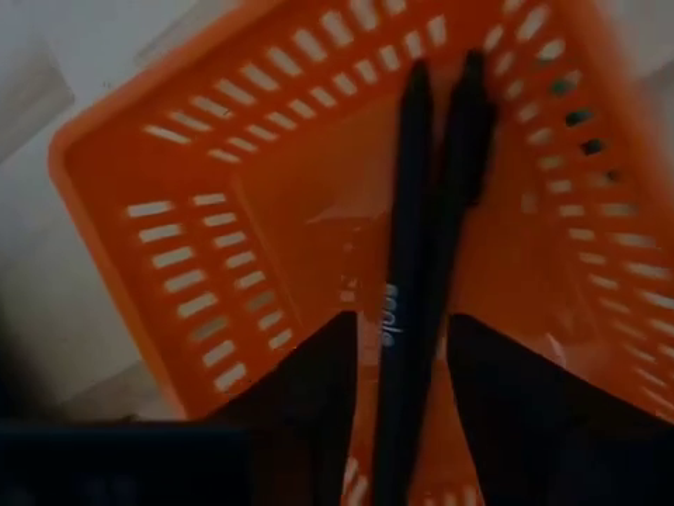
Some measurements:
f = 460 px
Quick check: how far is the surface at (x=582, y=58) from the black pen at (x=398, y=281)? Answer in a sentence. Answer: The 3D distance between the surface at (x=582, y=58) and the black pen at (x=398, y=281) comes to 7.4 cm.
What is the direct line distance between the surface at (x=579, y=360) and the surface at (x=496, y=361)? Answer in a sentence. Answer: The distance from the surface at (x=579, y=360) to the surface at (x=496, y=361) is 7.6 cm.
What's the range from the camera to the black pen at (x=398, y=281)? Answer in a sentence. Answer: The distance between the lens and the black pen at (x=398, y=281) is 13.4 cm.
The surface at (x=68, y=63): less than 7 cm from camera? (Y/N) Answer: N
Estimate the camera's range to the surface at (x=318, y=190). Answer in a sentence. Answer: From the look of it, the surface at (x=318, y=190) is 14.9 cm from the camera.
